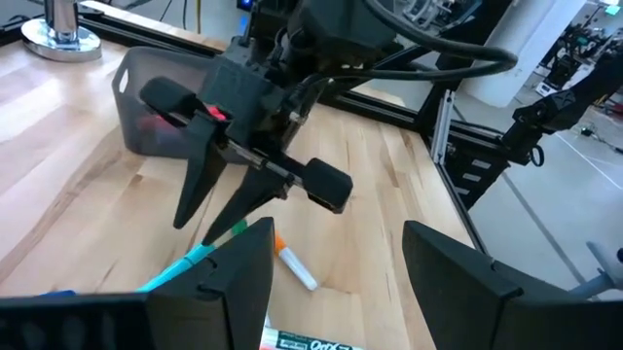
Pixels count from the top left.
what depth is the spot at (575, 230) at
Answer in millimetres. 2307 mm
depth of the spot at (558, 257)
Answer in millimetres. 1988 mm
How far is the spot at (39, 327) from where the picture was taken in millimetres? 36 mm
Checking: how far is the spot at (355, 245) from my camera right now in millimetres? 376 mm
Of the spot at (574, 48) and the spot at (379, 327), which one is farther from the camera? the spot at (574, 48)
Please verify whether the lens is less than 400 mm from the spot at (88, 269). Write 1 for yes and 0 for no. 1
